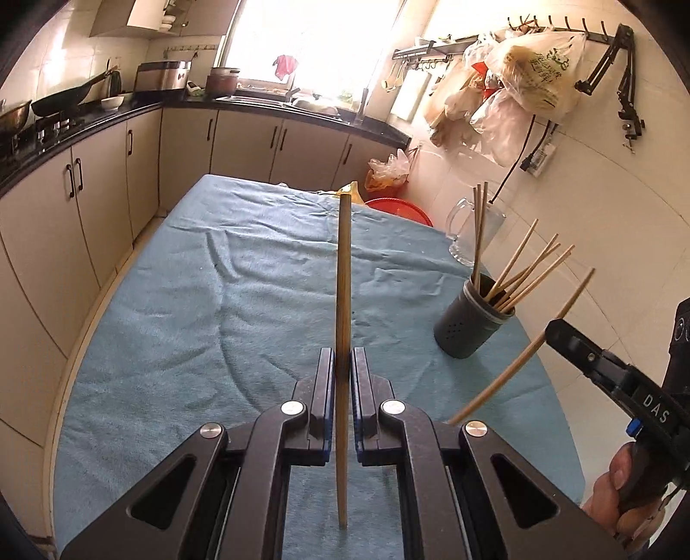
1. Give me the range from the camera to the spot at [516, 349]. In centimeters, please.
40.9
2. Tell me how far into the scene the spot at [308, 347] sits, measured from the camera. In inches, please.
11.1
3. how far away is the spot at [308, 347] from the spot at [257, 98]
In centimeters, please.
185.0
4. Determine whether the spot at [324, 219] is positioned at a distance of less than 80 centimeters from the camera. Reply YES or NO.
YES
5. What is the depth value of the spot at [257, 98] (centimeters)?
140.8
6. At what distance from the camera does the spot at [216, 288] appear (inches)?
11.6
